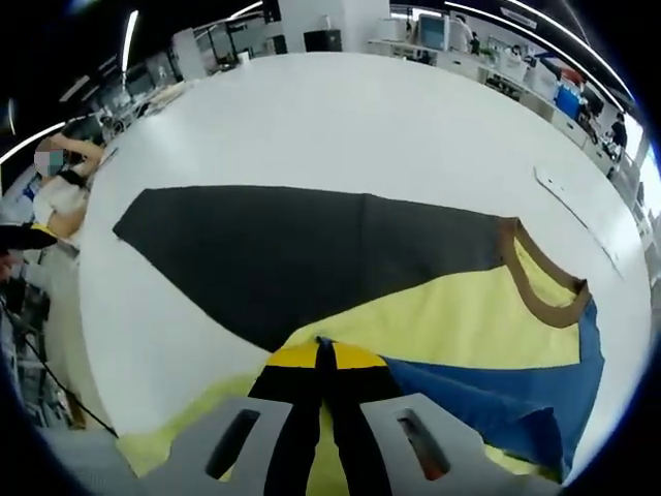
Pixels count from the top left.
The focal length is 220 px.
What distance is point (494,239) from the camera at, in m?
0.144 metres or so.
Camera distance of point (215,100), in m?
Roughly 0.444 metres.
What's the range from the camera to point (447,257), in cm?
It's roughly 14.3 centimetres from the lens.
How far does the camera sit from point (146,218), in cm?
The depth is 20.8 centimetres.
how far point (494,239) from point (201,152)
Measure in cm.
About 38.0 centimetres apart.
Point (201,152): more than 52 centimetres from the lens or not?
No
